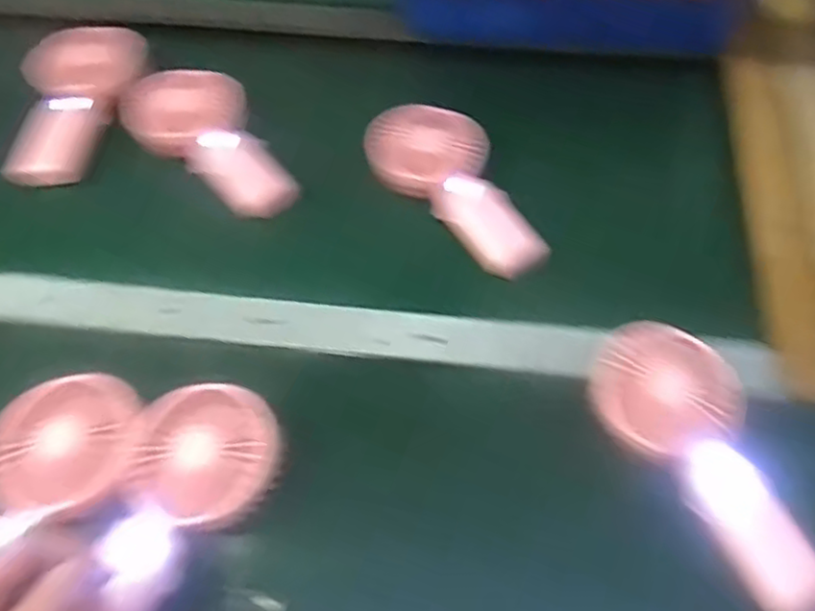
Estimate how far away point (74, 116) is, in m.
0.640
